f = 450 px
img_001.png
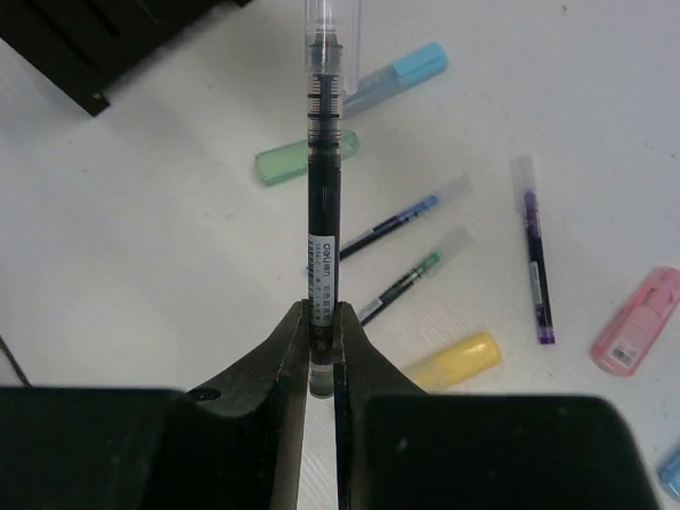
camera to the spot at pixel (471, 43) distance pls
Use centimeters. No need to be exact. around 38 centimeters
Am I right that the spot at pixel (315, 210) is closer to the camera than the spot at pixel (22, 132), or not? yes
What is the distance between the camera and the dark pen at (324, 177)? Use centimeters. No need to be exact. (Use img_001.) around 13 centimeters
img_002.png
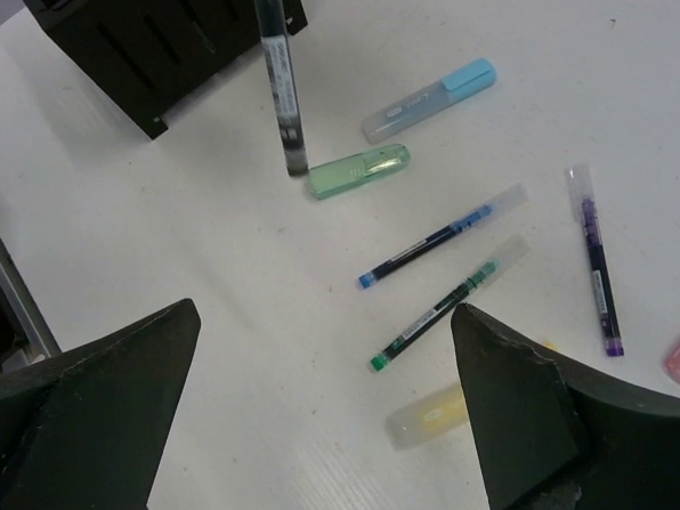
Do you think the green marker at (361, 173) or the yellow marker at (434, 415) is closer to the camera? the yellow marker
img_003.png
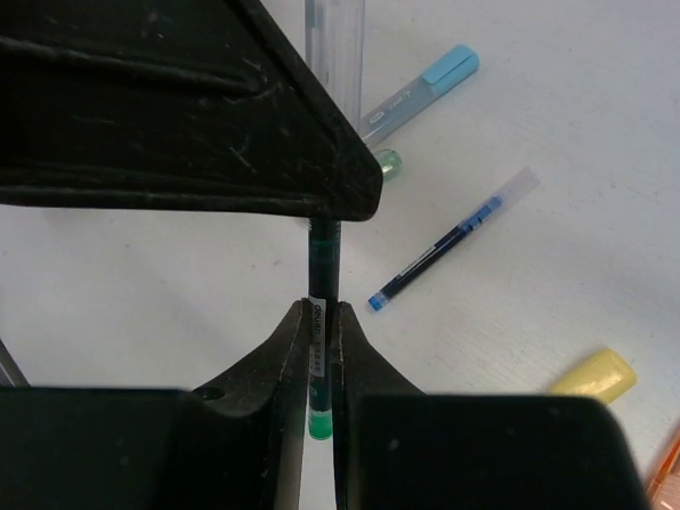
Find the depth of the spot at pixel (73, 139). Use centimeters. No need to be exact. around 8 centimeters
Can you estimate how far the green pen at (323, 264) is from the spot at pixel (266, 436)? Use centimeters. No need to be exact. around 7 centimeters
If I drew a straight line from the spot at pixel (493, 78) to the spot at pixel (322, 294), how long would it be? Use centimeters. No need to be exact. around 28 centimeters
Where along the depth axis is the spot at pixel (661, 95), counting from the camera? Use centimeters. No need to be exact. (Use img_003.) around 30 centimeters
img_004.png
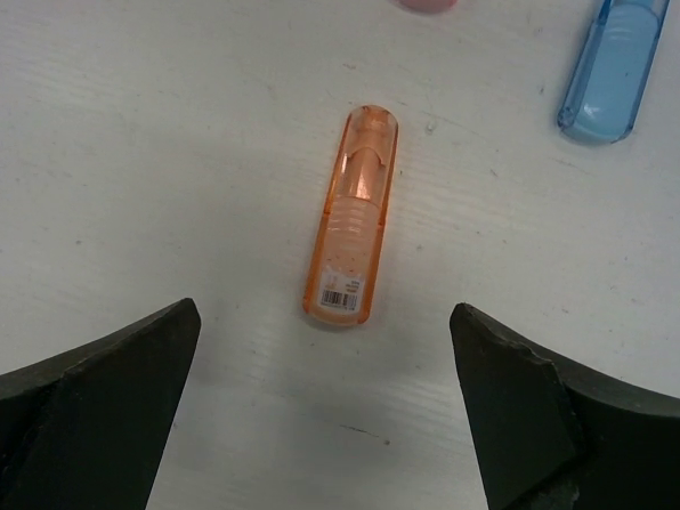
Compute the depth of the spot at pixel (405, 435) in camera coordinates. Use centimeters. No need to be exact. around 19 centimeters
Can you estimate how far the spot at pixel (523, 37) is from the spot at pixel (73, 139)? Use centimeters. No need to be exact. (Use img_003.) around 36 centimeters
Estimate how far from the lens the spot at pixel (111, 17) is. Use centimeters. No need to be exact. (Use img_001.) around 35 centimeters
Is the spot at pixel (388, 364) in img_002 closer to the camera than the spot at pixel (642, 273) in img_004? no
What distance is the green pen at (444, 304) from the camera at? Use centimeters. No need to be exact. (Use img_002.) around 32 centimeters
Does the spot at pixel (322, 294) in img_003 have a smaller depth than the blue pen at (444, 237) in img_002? yes
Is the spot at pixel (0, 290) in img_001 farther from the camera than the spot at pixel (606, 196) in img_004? yes
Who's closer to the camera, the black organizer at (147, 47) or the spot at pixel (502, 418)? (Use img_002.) the spot at pixel (502, 418)
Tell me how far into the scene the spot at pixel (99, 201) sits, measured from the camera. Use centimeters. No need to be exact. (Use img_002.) around 42 centimeters
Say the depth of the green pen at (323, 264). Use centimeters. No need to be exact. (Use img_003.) around 14 centimeters
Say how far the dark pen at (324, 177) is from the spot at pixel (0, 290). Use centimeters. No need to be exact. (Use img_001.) around 37 centimeters
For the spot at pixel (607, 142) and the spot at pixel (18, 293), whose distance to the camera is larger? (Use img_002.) the spot at pixel (18, 293)
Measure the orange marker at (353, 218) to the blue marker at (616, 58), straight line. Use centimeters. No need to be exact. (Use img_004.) around 11 centimeters
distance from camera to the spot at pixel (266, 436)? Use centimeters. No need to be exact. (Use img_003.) around 7 centimeters
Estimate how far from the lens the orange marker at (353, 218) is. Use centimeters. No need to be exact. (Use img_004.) around 17 centimeters
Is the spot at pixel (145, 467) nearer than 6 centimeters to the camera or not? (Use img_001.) yes
